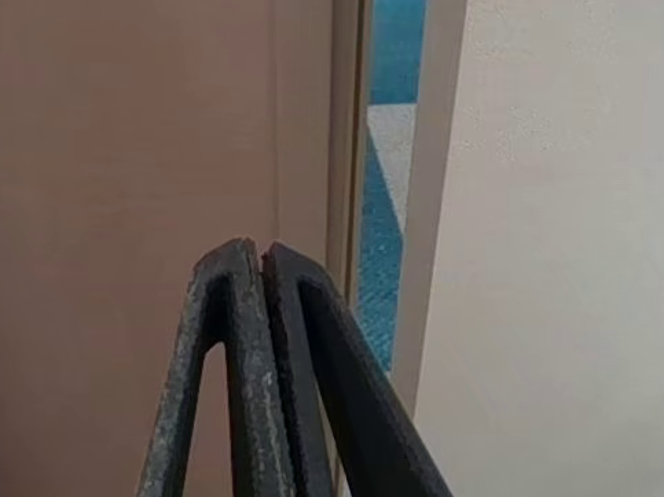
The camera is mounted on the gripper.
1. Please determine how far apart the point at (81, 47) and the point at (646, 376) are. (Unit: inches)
16.2 in
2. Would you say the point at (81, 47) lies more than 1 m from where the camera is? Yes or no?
No
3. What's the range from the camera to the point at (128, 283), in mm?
696 mm
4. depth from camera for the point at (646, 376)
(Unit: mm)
596 mm
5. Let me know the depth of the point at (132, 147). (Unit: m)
0.623 m
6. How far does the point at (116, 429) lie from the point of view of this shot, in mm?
798 mm
